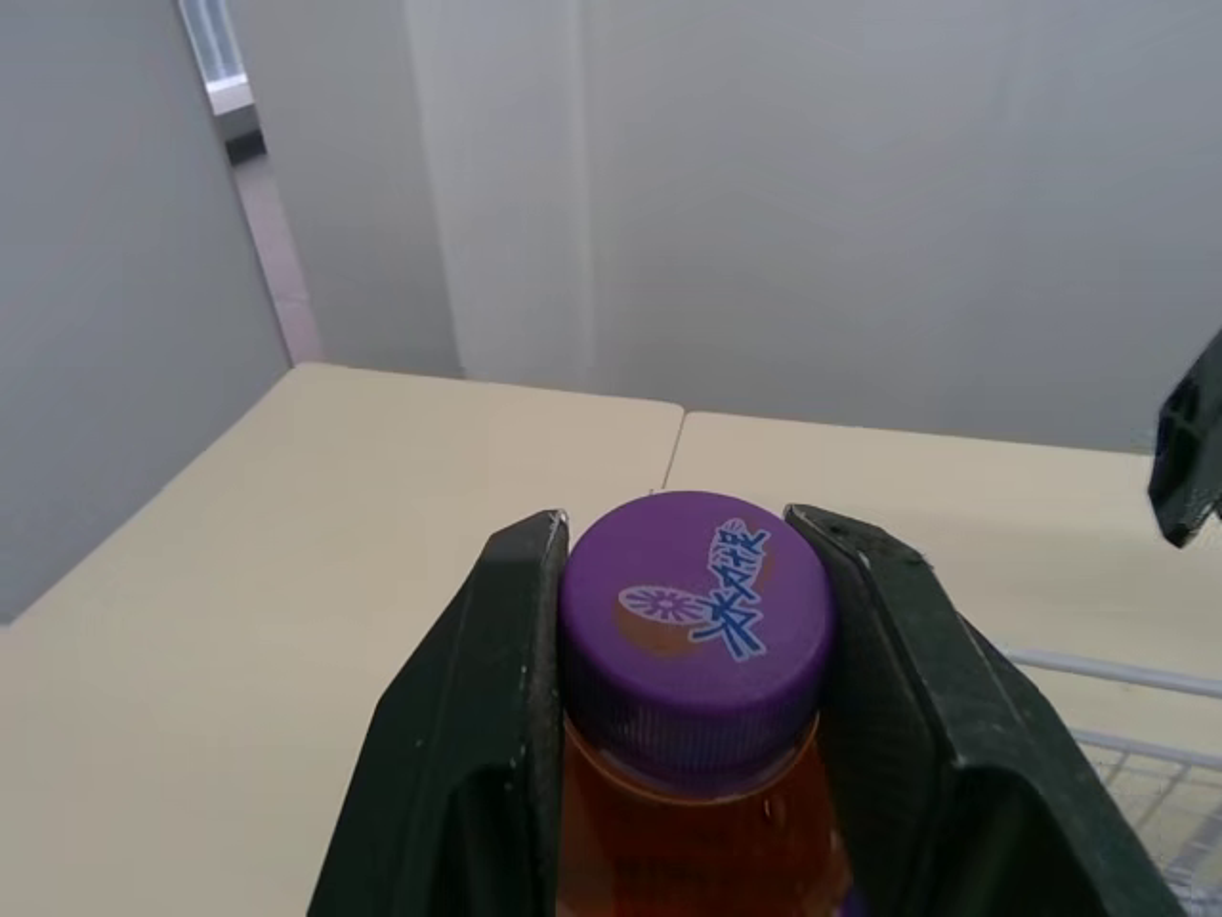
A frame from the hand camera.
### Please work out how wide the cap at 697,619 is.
3 centimeters

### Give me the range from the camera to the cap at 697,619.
8 centimeters

